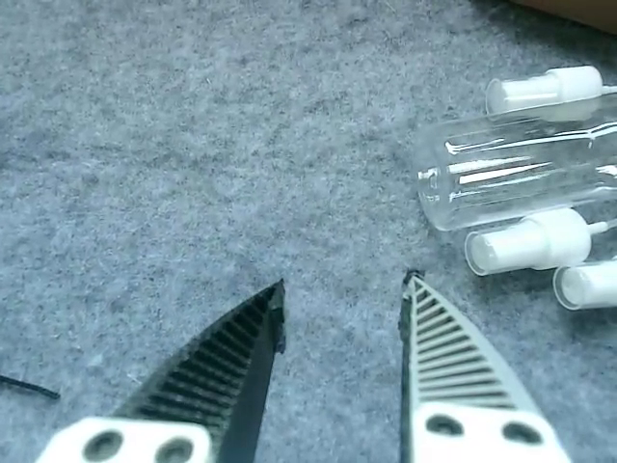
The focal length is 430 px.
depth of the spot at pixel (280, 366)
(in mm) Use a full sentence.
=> Looking through the camera, the spot at pixel (280, 366) is about 172 mm away.
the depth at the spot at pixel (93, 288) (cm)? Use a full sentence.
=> The camera is separated from the spot at pixel (93, 288) by 18.1 cm.
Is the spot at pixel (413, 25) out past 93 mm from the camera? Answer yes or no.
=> Yes.
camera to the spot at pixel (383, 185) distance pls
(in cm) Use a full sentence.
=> The spot at pixel (383, 185) lies at roughly 19.2 cm from the camera.
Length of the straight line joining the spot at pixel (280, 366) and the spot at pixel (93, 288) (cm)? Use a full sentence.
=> The spot at pixel (280, 366) and the spot at pixel (93, 288) are 8.4 cm apart.
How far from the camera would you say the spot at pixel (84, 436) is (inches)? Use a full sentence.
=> Relative to the camera, the spot at pixel (84, 436) sits at a depth of 2.9 in.
